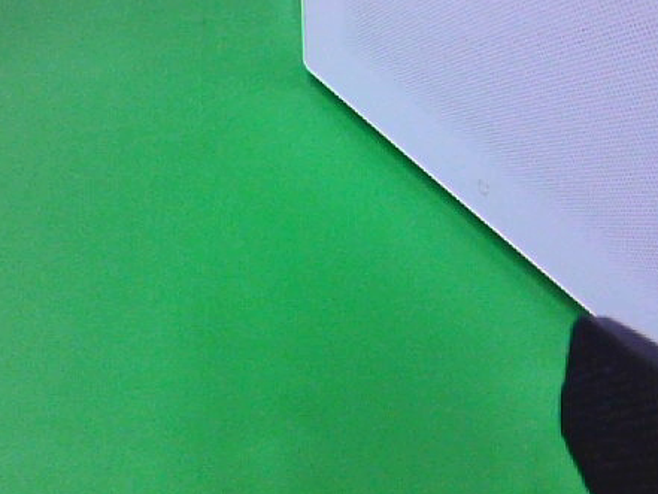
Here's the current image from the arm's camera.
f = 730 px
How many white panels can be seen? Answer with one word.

One

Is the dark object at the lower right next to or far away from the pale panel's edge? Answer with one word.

Next

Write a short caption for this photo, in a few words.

White textured panel on a green surface

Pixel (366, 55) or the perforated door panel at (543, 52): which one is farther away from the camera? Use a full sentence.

Comparing the perforated door panel at (543, 52) and pixel (366, 55), the more distant object is pixel (366, 55).

